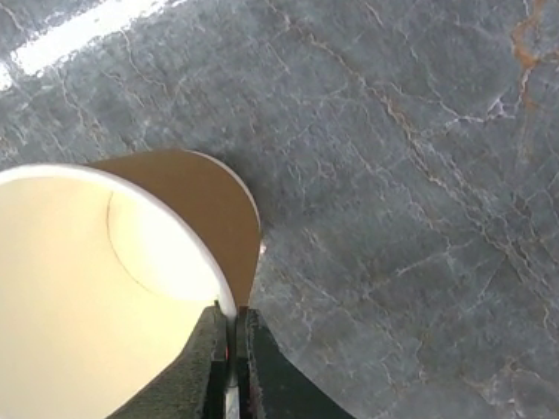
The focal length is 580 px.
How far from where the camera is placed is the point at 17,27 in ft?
0.760

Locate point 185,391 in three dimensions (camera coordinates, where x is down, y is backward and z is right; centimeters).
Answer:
(2.9, -9.0, -1.5)

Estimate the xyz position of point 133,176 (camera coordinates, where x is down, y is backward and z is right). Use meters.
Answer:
(-0.008, -0.143, -0.036)

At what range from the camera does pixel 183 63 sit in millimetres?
232

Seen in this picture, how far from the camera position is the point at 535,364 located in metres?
0.252

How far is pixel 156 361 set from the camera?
19.4 centimetres

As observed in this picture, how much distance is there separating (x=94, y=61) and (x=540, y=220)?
19.0cm

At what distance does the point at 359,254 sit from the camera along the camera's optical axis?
0.804 ft

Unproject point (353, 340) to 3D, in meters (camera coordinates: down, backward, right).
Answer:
(0.058, -0.254, 0.032)

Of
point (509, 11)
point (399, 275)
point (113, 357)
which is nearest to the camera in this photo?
point (113, 357)

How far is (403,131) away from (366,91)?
0.070 feet

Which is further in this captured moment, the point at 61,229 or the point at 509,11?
the point at 509,11

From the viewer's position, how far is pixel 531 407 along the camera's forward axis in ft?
0.841

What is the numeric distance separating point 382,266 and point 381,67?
8.0cm

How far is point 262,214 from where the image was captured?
0.243 meters

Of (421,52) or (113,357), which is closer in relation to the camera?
(113,357)

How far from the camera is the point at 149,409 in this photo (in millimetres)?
83

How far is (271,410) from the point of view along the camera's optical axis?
3.26 inches

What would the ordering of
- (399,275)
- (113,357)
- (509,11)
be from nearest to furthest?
(113,357)
(509,11)
(399,275)

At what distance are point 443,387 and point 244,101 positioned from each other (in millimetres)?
150

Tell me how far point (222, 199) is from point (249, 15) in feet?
0.266

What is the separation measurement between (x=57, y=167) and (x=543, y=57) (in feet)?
0.592

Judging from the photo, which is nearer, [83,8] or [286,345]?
[83,8]
